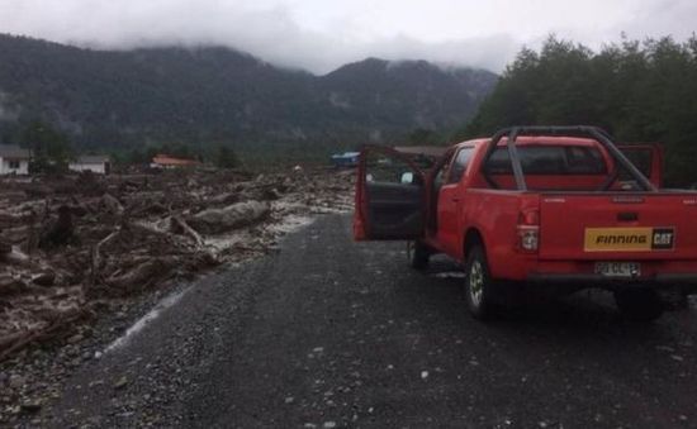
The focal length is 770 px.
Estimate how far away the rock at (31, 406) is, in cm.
566.8
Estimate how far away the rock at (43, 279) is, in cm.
1088.3
